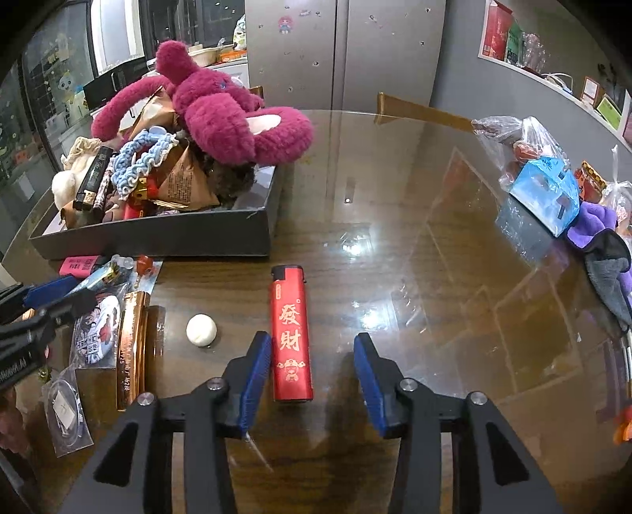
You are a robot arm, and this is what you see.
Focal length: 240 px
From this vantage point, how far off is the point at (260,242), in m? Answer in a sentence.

The point at (260,242) appears at a camera distance of 0.148 m.

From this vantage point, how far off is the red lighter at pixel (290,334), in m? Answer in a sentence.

The red lighter at pixel (290,334) appears at a camera distance of 0.121 m.

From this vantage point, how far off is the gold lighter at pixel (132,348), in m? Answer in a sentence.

The gold lighter at pixel (132,348) appears at a camera distance of 0.111 m.

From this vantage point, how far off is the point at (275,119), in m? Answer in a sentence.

The point at (275,119) appears at a camera distance of 0.145 m.

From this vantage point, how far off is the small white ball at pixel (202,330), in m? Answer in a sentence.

The small white ball at pixel (202,330) appears at a camera distance of 0.125 m.

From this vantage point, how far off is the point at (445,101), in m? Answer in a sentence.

The point at (445,101) appears at a camera distance of 0.837 m.

